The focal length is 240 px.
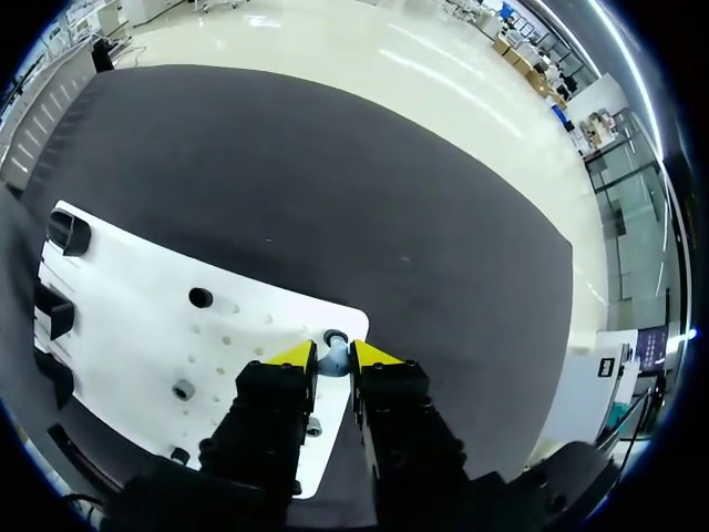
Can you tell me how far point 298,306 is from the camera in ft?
0.436

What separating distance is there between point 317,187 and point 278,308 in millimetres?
82

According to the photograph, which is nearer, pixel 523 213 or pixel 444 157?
pixel 444 157

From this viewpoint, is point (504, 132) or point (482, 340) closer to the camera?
point (482, 340)

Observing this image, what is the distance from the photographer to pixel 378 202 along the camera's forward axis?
0.163m

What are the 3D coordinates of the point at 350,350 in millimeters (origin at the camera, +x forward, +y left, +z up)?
(105, -4, -44)

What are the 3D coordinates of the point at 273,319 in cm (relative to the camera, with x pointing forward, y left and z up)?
(12.8, 3.9, -3.5)

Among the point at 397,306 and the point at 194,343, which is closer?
the point at 194,343

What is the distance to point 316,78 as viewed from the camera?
17.5 centimetres

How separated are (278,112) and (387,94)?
0.113 meters

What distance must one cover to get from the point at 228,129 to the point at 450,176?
19.2 cm

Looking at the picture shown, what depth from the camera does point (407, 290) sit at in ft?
0.512

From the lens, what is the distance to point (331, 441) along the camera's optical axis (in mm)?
121

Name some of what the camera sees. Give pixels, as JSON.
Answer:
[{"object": "plate", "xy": [133, 331]}, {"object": "small pale earbud", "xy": [334, 350]}]

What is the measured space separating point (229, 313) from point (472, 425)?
22.7 cm

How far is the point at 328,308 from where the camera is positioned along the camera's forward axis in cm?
13.7

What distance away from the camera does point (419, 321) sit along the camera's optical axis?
0.506ft

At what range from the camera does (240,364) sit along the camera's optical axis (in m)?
0.118
